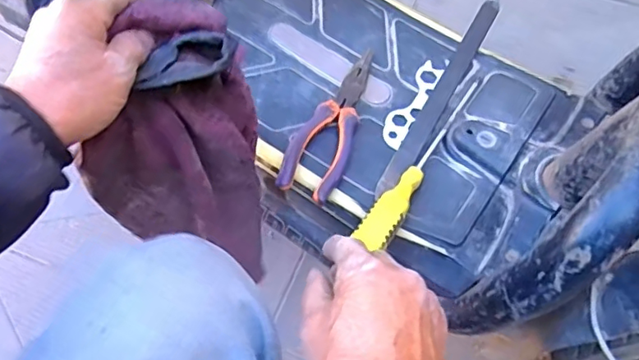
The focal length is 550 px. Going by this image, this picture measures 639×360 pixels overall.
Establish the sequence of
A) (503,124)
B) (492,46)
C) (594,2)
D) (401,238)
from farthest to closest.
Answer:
(594,2) → (492,46) → (503,124) → (401,238)

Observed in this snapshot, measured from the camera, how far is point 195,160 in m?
0.410

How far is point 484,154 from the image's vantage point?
503 mm

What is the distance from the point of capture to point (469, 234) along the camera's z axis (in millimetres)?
476

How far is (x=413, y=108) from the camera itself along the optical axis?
0.549m

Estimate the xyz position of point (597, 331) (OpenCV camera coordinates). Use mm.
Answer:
(250, 137, 495)

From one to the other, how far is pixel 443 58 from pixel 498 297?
0.279 meters

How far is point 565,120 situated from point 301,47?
0.277 m

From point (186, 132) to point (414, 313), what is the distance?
0.210 meters

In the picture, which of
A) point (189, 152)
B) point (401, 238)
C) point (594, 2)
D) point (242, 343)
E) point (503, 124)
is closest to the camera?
point (242, 343)

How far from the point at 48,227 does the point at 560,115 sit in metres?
0.758

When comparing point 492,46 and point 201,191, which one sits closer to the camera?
point 201,191

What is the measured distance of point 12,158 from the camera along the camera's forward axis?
0.278m

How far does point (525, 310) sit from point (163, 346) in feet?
0.818

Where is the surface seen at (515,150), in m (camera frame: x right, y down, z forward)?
(0.180, -0.027, 0.503)

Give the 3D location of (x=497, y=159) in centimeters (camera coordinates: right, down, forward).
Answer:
(16.2, -1.8, 50.0)

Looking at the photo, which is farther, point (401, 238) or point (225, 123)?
point (401, 238)

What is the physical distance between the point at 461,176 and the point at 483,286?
0.385ft

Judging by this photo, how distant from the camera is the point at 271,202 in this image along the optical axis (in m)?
0.554

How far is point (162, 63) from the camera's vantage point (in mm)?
366

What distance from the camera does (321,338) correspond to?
294 mm

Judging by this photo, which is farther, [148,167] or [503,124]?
[503,124]

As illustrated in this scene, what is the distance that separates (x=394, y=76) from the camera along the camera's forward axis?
57.0 centimetres
